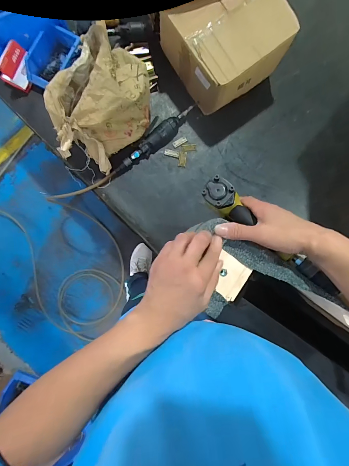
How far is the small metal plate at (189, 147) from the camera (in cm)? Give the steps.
Edge pixels: (180, 148), (196, 148)
Physical size across the line of sight ≈ 5.3 cm
Size in the image = 196 - 180 = 16 px
Focal length ≈ 250 px
Depth = focal length × physical size / size in the image = 250 × 5.3 / 16 = 82.8 cm
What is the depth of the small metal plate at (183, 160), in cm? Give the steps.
Edge pixels: (183, 151), (181, 167)
Physical size across the line of sight ≈ 5.6 cm
Size in the image = √((183 - 181)² + (167 - 151)²) = 16 px
Depth = focal length × physical size / size in the image = 250 × 5.6 / 16 = 87.5 cm
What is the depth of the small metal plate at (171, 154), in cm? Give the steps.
Edge pixels: (163, 151), (178, 155)
Physical size across the line of sight ≈ 5.4 cm
Size in the image = √((178 - 163)² + (155 - 151)²) = 16 px
Depth = focal length × physical size / size in the image = 250 × 5.4 / 16 = 84.4 cm
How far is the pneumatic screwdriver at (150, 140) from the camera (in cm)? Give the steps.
Edge pixels: (116, 177), (194, 104)
Physical size across the line of sight ≈ 35.7 cm
Size in the image = √((194 - 116)² + (177 - 104)²) = 107 px
Depth = focal length × physical size / size in the image = 250 × 35.7 / 107 = 83.4 cm
